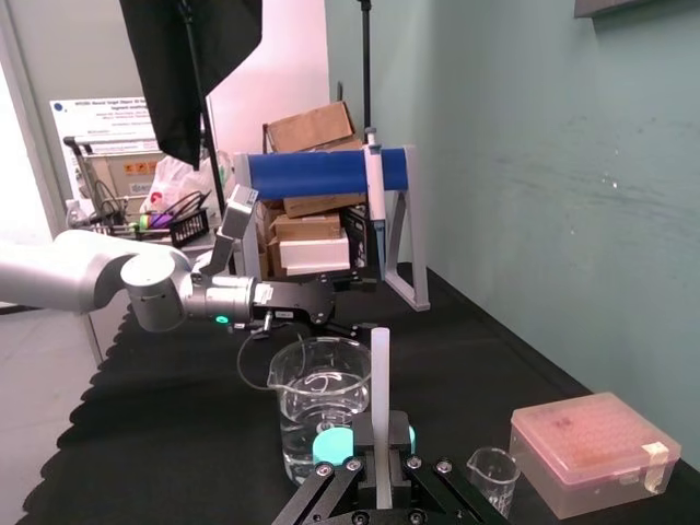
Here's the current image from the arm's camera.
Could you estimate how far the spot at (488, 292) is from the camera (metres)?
About 1.241 m
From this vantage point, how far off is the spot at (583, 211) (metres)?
About 0.861 m
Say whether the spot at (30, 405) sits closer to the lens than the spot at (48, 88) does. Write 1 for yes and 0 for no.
1
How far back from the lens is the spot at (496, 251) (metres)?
About 1.174 m
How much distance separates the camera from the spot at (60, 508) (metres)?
About 0.389 m
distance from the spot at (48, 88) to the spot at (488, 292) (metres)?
About 2.664 m
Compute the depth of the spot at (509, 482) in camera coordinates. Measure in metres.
About 0.347 m
